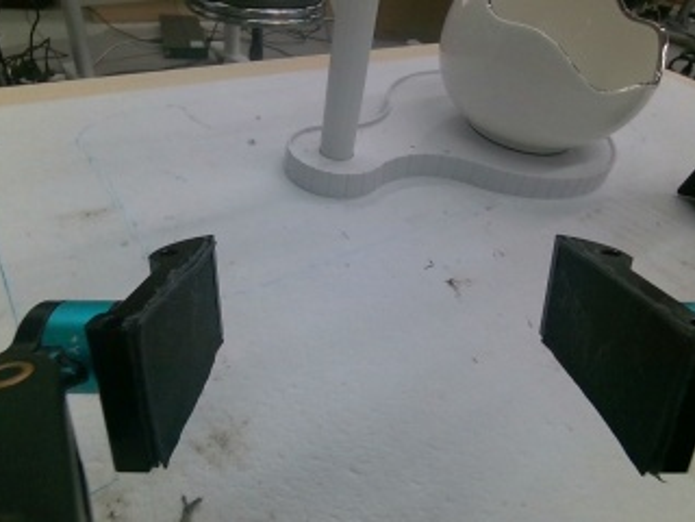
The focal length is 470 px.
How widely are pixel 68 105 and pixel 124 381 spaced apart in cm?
29.6

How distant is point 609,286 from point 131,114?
0.999 ft

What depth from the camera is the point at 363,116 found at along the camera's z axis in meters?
0.32

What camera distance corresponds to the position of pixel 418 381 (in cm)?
18.3

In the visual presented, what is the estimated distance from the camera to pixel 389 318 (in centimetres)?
20.5

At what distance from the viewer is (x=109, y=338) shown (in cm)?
6.9

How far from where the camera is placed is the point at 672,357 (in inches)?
2.82

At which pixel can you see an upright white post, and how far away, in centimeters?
(348, 75), 24.5 centimeters

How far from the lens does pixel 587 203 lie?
30.6 cm

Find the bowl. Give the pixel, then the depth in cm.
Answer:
(548, 75), 25.7 cm

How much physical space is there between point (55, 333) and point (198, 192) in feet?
0.60

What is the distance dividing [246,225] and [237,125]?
0.11 metres

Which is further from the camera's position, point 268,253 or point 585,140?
point 585,140

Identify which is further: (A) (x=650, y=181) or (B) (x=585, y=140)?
(A) (x=650, y=181)

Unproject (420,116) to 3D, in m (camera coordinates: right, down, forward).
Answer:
(0.051, -0.102, 0.334)

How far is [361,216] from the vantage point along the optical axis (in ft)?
0.85

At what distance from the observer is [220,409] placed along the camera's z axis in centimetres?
16.1

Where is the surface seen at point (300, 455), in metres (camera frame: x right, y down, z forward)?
(-0.015, 0.064, 0.154)

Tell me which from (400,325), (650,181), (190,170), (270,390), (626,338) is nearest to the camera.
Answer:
(626,338)
